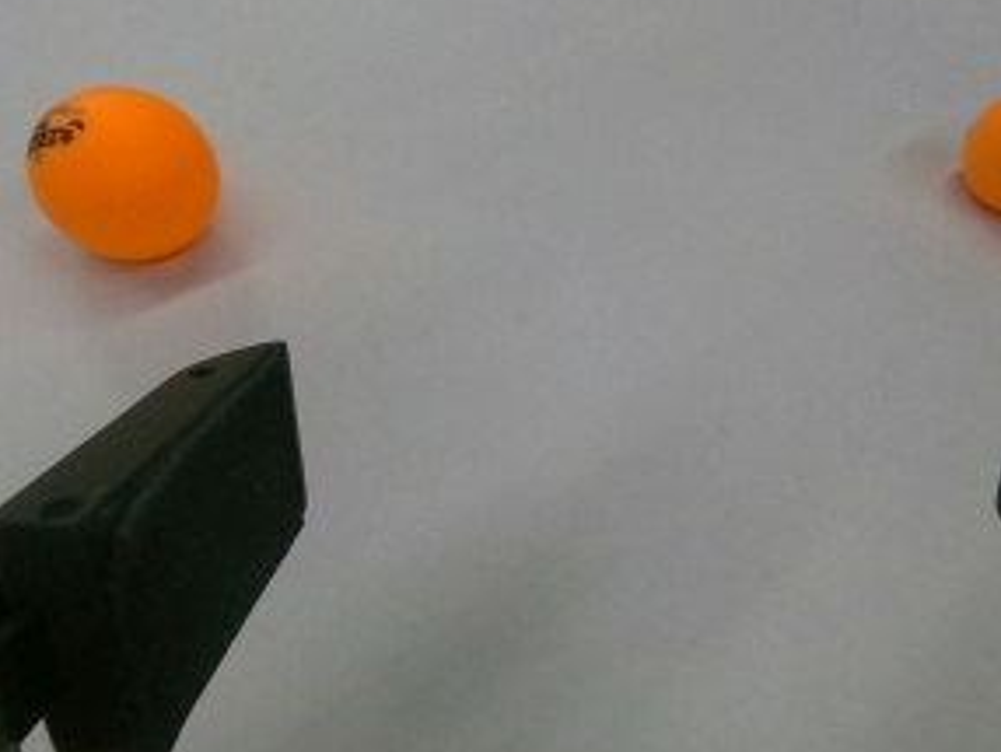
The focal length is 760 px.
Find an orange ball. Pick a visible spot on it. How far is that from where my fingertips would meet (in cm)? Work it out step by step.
Where the fingertips would meet: pixel (638, 377), depth ≈ 11.2 cm
Orange ball: pixel (120, 162), depth ≈ 16.5 cm
Forward = object depth − fingertip depth = 16.5 − 11.2 = 5.3 cm
Right of the fingertips ≈ -10.8 cm
Down from the fingertips ≈ -4.6 cm
Total distance = √(forward² + right² + down²) = √(5.3² + (-10.8)² + (-4.6)²) = 12.9 cm
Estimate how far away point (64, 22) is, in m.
0.24
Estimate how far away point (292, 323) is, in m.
0.19
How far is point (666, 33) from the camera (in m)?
0.30
